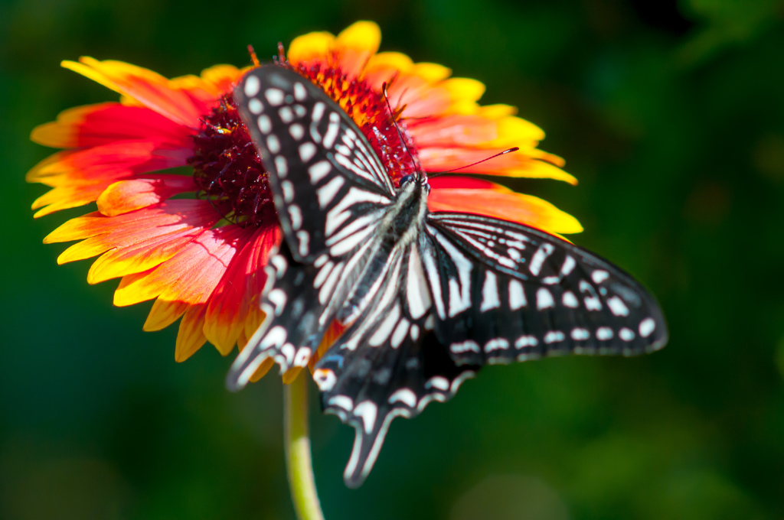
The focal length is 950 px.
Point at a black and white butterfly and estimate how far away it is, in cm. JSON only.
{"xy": [409, 274], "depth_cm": 13.3}
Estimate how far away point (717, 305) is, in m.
0.162
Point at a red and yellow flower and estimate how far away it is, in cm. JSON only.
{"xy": [231, 174], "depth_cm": 13.8}
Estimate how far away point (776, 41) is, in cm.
15.5
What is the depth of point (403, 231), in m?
0.132
